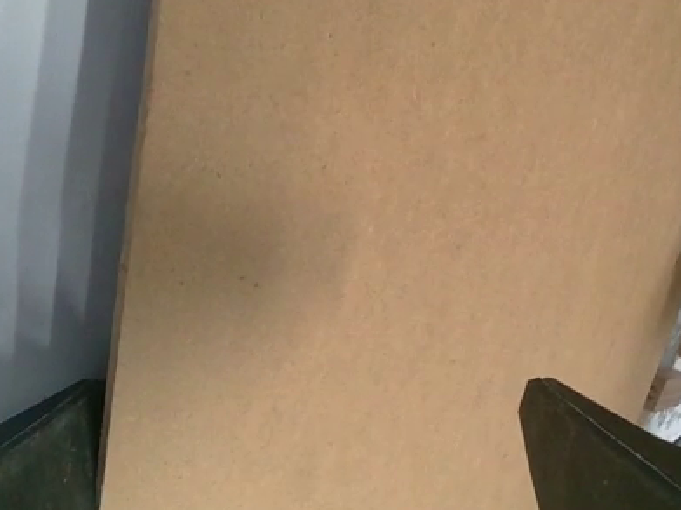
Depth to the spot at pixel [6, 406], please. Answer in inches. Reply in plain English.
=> Seen from the camera, the spot at pixel [6, 406] lies at a depth of 5.4 inches.
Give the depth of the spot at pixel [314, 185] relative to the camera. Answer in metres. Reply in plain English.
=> In camera coordinates, the spot at pixel [314, 185] has a depth of 0.165 metres.
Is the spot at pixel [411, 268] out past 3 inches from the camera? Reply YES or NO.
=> YES.
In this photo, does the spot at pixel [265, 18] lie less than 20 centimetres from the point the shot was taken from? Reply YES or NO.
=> YES.
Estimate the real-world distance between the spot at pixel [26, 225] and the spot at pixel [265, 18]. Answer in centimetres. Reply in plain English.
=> The distance of the spot at pixel [26, 225] from the spot at pixel [265, 18] is about 5.7 centimetres.
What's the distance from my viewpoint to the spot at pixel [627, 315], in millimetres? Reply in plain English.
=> Measured from the camera, the spot at pixel [627, 315] is 405 millimetres away.
